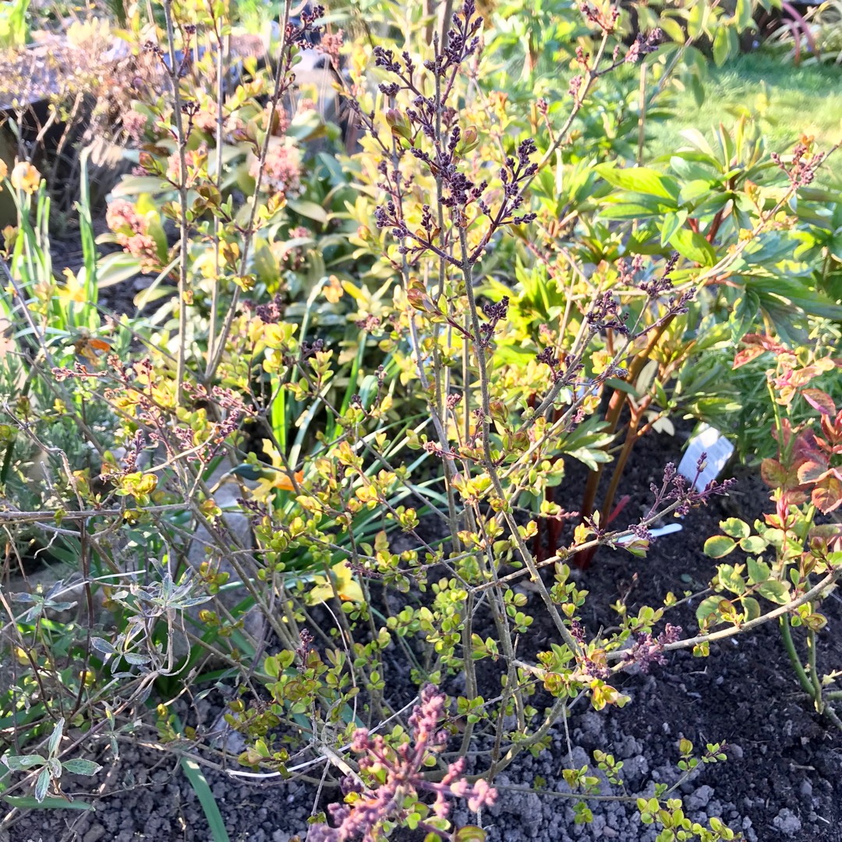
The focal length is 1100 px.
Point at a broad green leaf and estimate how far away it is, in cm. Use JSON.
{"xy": [640, 180], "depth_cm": 111.6}
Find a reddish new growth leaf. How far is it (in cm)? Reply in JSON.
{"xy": [756, 348], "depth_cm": 106.5}
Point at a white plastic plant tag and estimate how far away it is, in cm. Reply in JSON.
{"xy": [712, 458], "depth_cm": 127.5}
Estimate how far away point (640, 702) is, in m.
1.184
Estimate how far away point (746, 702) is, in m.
1.183
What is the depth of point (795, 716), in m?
1.168
